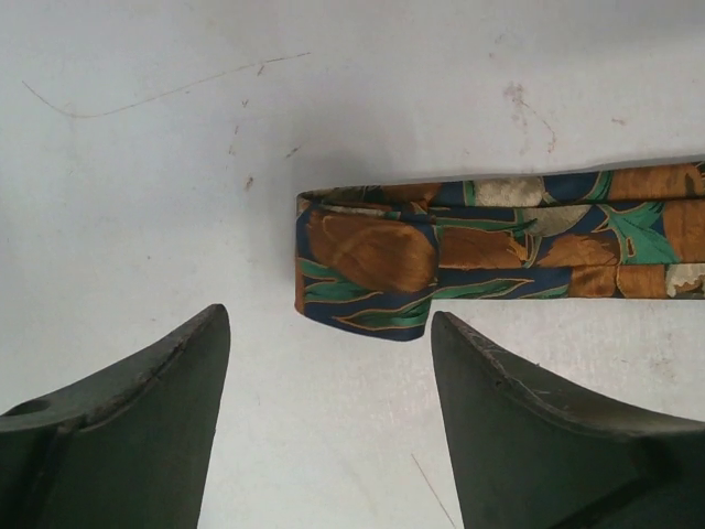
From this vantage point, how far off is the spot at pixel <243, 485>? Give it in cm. 29.0 centimeters
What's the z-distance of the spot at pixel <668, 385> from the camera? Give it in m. 0.271 meters
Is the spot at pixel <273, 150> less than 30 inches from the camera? yep
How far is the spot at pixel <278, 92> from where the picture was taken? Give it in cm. 25.9 centimeters
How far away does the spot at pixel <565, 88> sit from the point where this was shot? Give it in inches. 9.9 inches
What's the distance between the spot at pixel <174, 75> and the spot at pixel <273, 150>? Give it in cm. 7.0 centimeters
